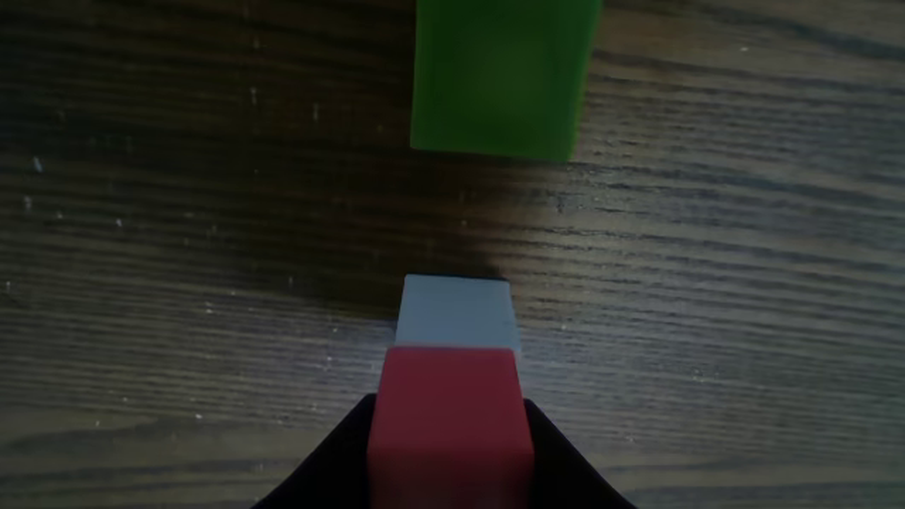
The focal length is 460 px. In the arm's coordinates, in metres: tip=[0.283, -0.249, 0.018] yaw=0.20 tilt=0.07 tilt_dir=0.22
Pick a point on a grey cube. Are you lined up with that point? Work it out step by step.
Grey cube: pixel (456, 311)
Going straight down, the gripper lands at: (443, 337)
Error right in the picture: about 0.003 m
Error up in the picture: about 0.019 m
Picture right, in the arm's axes = (cos(yaw), sin(yaw)) = (cos(0.20), sin(0.20)) = (0.980, 0.199)
Picture up, in the arm's axes = (-sin(yaw), cos(yaw)) = (-0.199, 0.980)
Move = error right * picture right + error up * picture up = 0.003 * (0.980, 0.199) + 0.019 * (-0.199, 0.980) = (-0.001, 0.019) m
New position = tip + move = (0.283, -0.249) + (-0.001, 0.019) = (0.282, -0.230) m
Distance to move = sqrt((-0.001)^2 + 0.019^2) = 0.019 m
Lined up (within 0.02 m)? 0.019 < 0.02, so yes
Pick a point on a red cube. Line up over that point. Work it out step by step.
Red cube: pixel (451, 422)
Going straight down, the gripper lands at: (443, 337)
Error right in the picture: about 0.001 m
Error up in the picture: about 0.017 m (as if seen from straight overhead; perspective puts the point's pixel below the landing spot)
Picture right, in the arm's axes = (cos(yaw), sin(yaw)) = (cos(0.20), sin(0.20)) = (0.980, 0.199)
Picture up, in the arm's axes = (-sin(yaw), cos(yaw)) = (-0.199, 0.980)
Move = error right * picture right + error up * picture up = 0.001 * (0.980, 0.199) + 0.017 * (-0.199, 0.980) = (-0.002, 0.017) m
New position = tip + move = (0.283, -0.249) + (-0.002, 0.017) = (0.281, -0.232) m
Distance to move = sqrt((-0.002)^2 + 0.017^2) = 0.017 m
Lined up already (within 0.02 m)? 0.017 < 0.02, so yes
